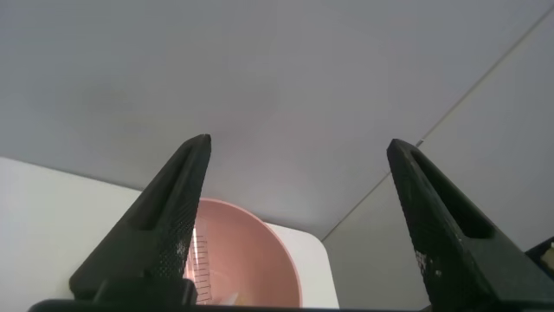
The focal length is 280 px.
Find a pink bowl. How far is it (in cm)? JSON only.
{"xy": [253, 269], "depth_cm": 27.1}
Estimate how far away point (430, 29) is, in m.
0.232
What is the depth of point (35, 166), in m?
0.282
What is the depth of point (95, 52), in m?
0.219
